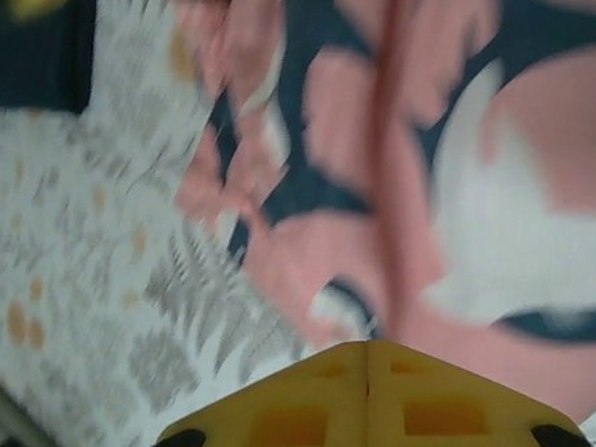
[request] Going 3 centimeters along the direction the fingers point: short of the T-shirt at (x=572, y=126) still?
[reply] Yes
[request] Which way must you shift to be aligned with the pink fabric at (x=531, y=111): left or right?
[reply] Right
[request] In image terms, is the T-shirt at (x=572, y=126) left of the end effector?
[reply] No
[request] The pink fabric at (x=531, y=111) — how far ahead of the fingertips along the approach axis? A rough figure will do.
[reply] Approx. 3 inches
